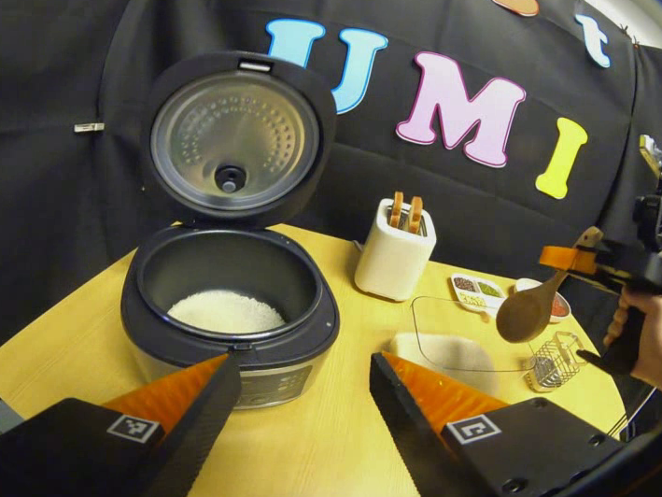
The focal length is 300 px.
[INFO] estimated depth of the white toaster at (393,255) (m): 0.552
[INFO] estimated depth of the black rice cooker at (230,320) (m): 0.382
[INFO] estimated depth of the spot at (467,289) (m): 0.698
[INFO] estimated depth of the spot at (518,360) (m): 0.484
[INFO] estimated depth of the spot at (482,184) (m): 0.768
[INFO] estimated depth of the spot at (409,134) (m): 0.717
